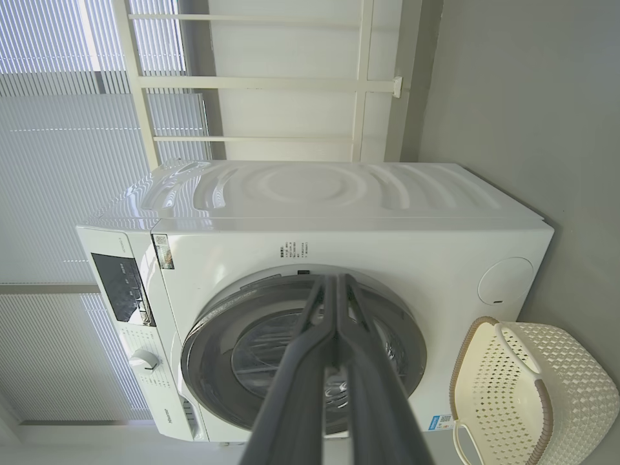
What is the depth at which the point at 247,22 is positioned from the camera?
103.3cm

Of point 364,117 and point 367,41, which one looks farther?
point 364,117

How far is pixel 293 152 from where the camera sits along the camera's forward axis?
48.42 inches

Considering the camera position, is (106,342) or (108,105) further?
(106,342)

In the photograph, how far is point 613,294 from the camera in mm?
423

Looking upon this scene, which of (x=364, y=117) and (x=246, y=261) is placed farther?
(x=364, y=117)

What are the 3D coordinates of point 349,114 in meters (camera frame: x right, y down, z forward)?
(0.148, -0.441, 1.182)

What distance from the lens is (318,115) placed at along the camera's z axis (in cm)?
118.0

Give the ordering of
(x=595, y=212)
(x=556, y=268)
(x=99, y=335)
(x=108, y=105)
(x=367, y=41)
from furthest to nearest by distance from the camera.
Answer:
(x=99, y=335) → (x=108, y=105) → (x=367, y=41) → (x=556, y=268) → (x=595, y=212)

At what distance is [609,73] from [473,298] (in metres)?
0.39

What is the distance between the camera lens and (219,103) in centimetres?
114.4

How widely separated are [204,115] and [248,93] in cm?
17.9

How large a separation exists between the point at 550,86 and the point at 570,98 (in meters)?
0.06

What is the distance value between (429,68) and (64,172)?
4.674ft

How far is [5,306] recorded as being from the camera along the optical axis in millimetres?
1580

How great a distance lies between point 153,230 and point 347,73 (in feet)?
3.03

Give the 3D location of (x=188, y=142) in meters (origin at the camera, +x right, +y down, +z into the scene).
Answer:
(-0.449, -0.335, 1.197)

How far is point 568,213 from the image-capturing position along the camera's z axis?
497 mm

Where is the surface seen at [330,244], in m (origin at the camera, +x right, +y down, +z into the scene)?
(0.031, 0.018, 0.476)

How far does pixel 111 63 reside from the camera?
3.686ft

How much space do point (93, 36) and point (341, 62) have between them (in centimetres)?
85.2

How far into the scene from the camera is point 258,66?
109.3 cm

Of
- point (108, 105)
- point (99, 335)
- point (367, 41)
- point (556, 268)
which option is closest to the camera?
point (556, 268)
